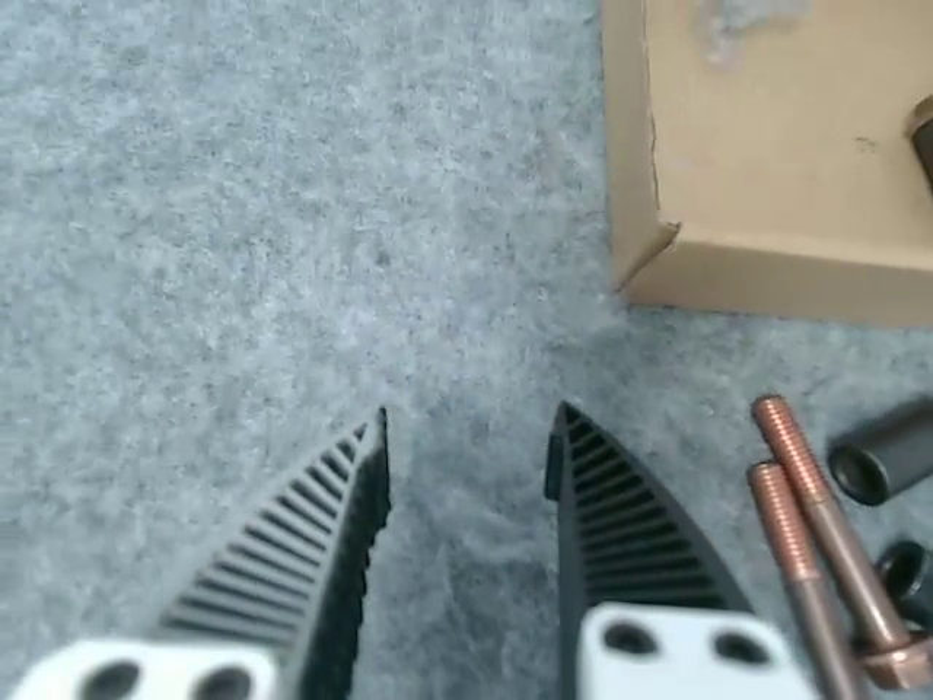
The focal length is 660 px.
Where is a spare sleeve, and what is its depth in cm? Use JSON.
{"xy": [882, 457], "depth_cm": 17.0}
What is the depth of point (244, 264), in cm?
18.2
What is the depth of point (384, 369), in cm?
17.5
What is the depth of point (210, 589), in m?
0.09
